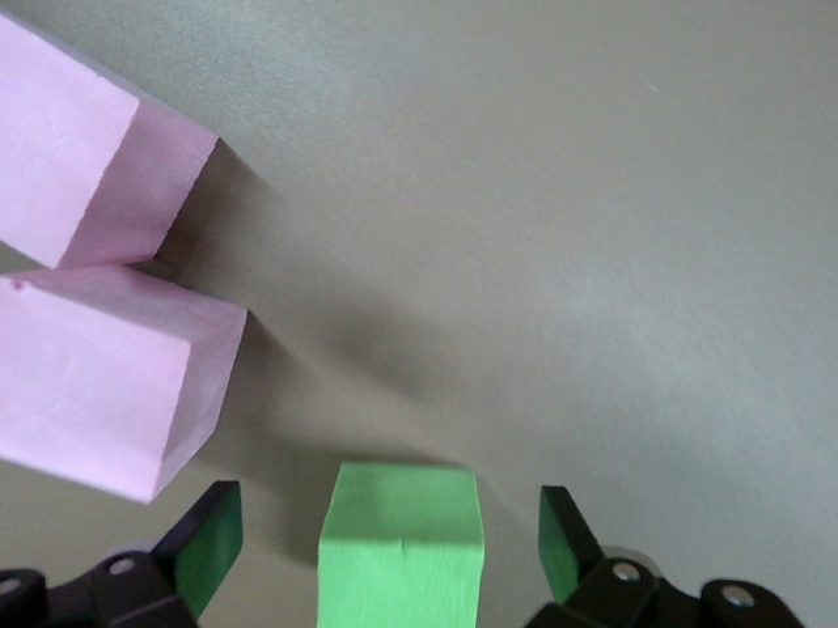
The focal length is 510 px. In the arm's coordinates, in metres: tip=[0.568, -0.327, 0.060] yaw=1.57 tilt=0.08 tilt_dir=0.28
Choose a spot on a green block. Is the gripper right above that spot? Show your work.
Green block: pixel (401, 550)
Spot straight below the gripper: (397, 432)
Gap right in the image ≈ 0.002 m
Gap up in the image ≈ -0.020 m
Image right, in the arm's axes = (cos(yaw), sin(yaw)) = (cos(1.57), sin(1.57)) = (0.001, 1.000)
Image up, in the arm's axes = (-sin(yaw), cos(yaw)) = (-1.000, 0.001)
Move = gap right × image right + gap up × image up = 0.002 × (0.001, 1.000) + (-0.020) × (-1.000, 0.001) = (0.020, 0.002) m
New position = tip + move = (0.568, -0.327) + (0.020, 0.002) = (0.588, -0.325) m
Distance to move = √(0.020² + 0.002²) = 0.02010 m
Lined up (within 0.02 m)? 0.02010 ≥ 0.02, so no
